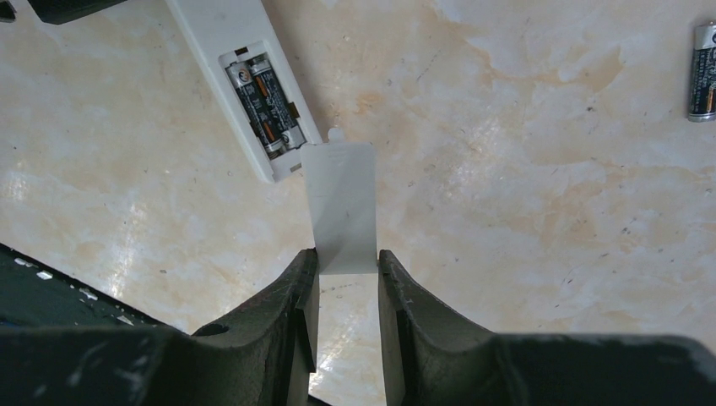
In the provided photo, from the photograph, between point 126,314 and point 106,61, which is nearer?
point 106,61

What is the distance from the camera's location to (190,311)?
257mm

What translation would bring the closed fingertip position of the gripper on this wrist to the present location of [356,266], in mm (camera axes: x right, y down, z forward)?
(3, 4, -3)

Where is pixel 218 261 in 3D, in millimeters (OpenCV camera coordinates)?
(-91, 37, 237)

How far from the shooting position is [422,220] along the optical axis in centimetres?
21.1

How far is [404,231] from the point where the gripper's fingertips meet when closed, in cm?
7.3

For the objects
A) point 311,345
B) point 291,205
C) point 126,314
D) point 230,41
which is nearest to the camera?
point 311,345

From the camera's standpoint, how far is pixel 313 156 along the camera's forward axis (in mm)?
119

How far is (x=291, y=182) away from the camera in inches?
8.29

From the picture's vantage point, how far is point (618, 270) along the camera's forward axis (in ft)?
0.691

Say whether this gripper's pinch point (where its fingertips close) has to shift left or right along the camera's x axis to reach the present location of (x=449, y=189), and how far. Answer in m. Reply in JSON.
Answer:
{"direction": "right", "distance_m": 0.055}

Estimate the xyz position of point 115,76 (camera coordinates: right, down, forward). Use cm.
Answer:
(-13.2, -7.0, 19.7)

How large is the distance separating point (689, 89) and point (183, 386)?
23.2 centimetres

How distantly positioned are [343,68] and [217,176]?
0.096 metres

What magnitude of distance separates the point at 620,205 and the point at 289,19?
19.9 cm

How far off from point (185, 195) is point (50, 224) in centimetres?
10.3

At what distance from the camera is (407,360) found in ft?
0.221

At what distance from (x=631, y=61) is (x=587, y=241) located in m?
0.095

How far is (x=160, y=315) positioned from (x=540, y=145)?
0.271 metres

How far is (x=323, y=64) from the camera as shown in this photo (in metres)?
0.184

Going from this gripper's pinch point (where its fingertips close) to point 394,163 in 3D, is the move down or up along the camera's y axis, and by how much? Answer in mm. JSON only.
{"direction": "up", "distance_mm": 43}

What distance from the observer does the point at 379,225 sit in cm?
21.5

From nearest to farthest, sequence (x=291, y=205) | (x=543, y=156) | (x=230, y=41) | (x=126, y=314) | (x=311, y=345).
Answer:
(x=311, y=345) → (x=230, y=41) → (x=543, y=156) → (x=291, y=205) → (x=126, y=314)

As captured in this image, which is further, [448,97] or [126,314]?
[126,314]

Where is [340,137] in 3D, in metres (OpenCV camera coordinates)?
(-0.006, -0.023, 0.122)

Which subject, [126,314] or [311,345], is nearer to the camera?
[311,345]

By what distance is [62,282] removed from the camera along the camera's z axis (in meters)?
0.257
